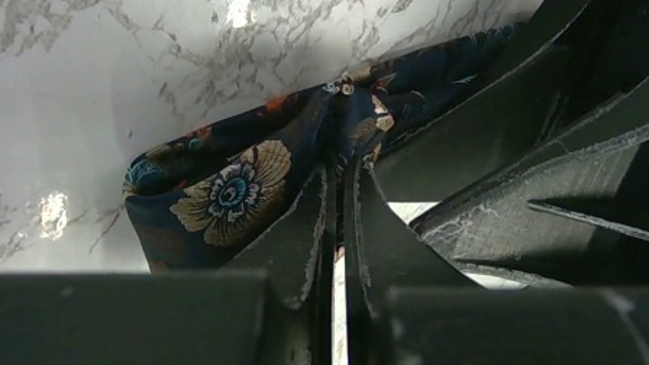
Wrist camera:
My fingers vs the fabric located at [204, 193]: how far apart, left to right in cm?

2.9 to the left

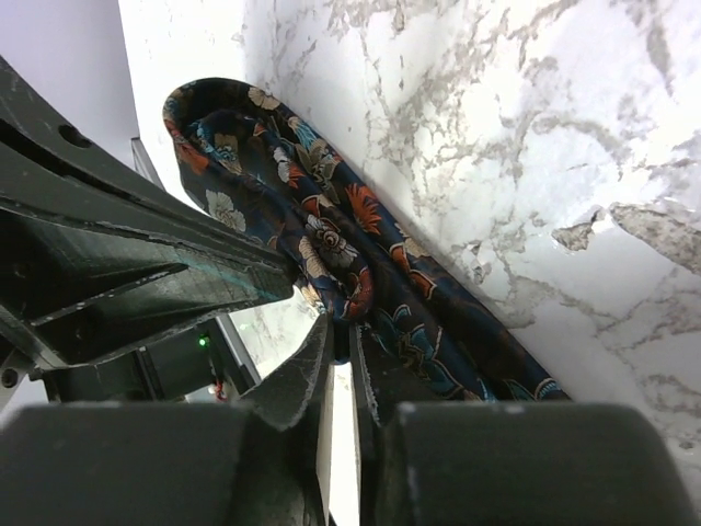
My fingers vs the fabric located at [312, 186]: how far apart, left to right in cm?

1.1 to the left

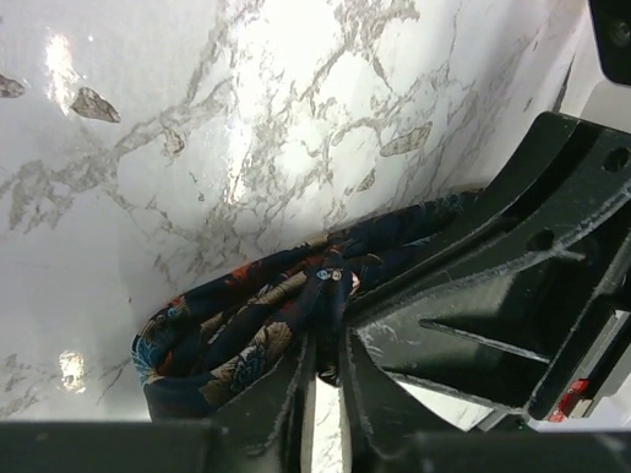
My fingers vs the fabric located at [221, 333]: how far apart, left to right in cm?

2.8 to the left

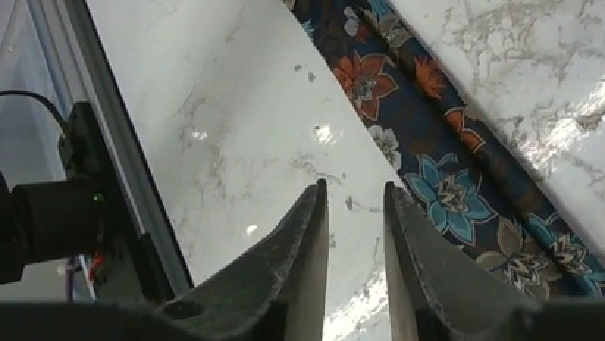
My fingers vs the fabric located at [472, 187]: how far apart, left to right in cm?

4.5 to the right

